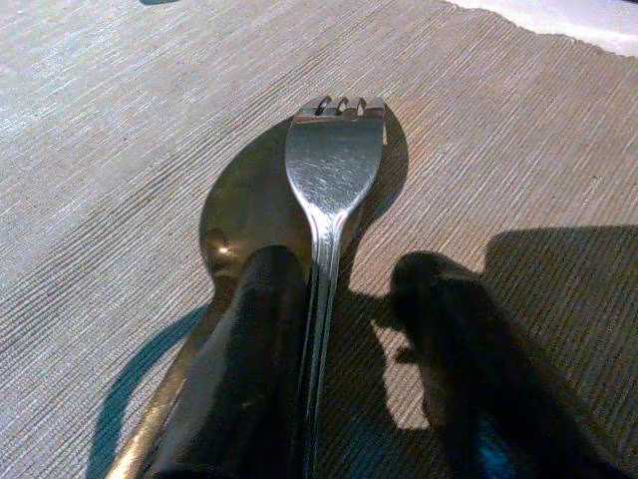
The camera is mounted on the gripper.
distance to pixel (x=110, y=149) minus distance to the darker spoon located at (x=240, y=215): 2.2 centimetres
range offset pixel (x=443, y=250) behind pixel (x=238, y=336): 3.8 centimetres
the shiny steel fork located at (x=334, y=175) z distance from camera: 11.6 centimetres
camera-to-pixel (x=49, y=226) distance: 12.4 centimetres
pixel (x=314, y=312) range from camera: 10.0 centimetres
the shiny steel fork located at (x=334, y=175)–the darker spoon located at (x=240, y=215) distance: 3.0 centimetres
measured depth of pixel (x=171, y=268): 11.1 centimetres
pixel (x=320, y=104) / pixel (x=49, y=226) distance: 9.5 centimetres
